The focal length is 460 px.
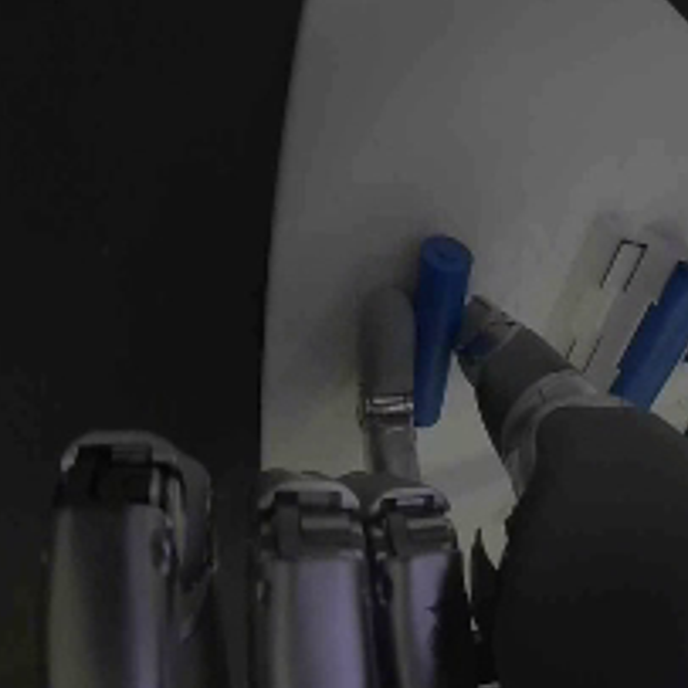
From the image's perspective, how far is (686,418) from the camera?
0.308 metres

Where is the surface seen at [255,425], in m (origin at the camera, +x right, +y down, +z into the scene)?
(-0.028, 0.020, 0.145)

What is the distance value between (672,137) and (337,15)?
13.3 centimetres

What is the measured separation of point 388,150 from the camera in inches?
4.38

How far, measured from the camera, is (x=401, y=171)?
4.55 inches

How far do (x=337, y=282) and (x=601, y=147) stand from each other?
0.094m

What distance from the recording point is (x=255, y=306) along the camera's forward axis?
12.4cm

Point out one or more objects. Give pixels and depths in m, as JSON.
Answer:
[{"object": "board", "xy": [459, 22], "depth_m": 0.099}]

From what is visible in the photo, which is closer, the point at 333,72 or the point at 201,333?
the point at 333,72

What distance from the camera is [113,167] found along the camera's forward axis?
9.3cm

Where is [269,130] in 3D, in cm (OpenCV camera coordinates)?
(-1.8, -3.8, 10.1)

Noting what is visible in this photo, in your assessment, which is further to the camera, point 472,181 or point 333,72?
point 472,181

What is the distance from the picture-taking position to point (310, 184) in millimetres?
110

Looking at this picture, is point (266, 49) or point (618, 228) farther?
point (618, 228)

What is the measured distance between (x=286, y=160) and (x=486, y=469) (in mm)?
146

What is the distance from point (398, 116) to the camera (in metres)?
0.108

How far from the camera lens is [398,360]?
124 mm

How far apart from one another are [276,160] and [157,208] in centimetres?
2.8
